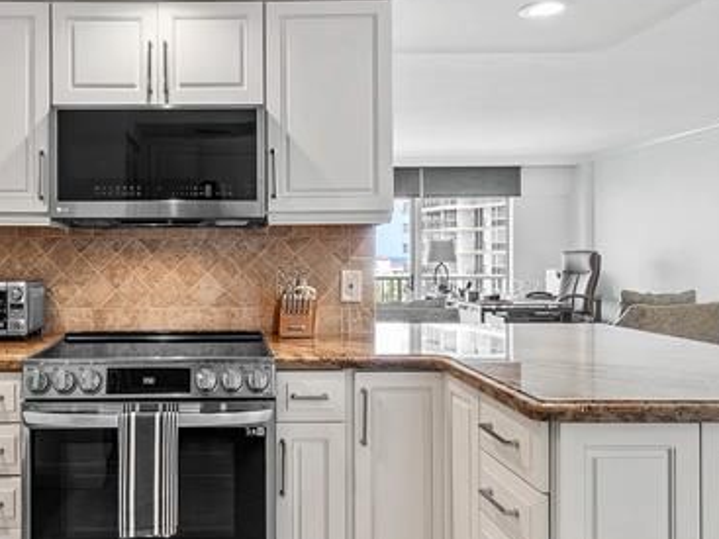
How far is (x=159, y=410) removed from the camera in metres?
2.11

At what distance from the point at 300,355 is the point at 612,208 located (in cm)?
804

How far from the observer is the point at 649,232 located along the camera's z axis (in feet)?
28.9

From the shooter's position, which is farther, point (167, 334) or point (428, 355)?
point (167, 334)

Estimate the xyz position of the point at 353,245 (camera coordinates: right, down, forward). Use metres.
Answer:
(-0.04, -0.10, 3.02)

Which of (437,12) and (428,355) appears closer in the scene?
(428,355)

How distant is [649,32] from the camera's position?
156 inches

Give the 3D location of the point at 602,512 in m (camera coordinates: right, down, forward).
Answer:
(0.50, 0.52, 1.62)

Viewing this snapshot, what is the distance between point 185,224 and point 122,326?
0.53 m

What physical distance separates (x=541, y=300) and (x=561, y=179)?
2.08 m

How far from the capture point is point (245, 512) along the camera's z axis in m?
2.19

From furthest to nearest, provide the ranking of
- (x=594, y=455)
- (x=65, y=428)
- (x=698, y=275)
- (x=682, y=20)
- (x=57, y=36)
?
(x=698, y=275)
(x=682, y=20)
(x=57, y=36)
(x=65, y=428)
(x=594, y=455)

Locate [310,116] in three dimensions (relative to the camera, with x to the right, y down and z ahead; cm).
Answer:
(-20, -57, 265)

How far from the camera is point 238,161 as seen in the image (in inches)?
99.2

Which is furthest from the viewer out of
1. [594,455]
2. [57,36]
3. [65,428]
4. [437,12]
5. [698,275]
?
[698,275]

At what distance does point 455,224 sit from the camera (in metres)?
10.6

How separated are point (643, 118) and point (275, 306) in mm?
5169

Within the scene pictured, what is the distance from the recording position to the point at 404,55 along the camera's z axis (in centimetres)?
384

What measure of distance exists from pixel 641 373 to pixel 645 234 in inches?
291

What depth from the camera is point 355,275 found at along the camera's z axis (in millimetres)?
3010

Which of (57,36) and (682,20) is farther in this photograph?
(682,20)

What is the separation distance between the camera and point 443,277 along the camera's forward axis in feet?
33.0

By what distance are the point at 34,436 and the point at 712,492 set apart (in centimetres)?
179
